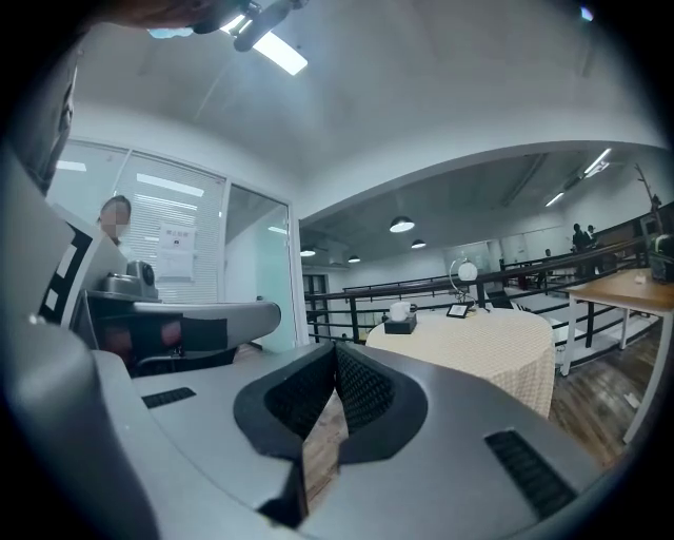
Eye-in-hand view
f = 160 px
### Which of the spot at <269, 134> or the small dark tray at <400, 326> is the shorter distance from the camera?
the small dark tray at <400, 326>

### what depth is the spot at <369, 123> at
1.78 m

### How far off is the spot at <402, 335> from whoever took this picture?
0.79 m

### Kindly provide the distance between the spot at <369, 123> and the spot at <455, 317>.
2.55 m

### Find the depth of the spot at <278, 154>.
2.08 m

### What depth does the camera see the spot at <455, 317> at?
0.88 m

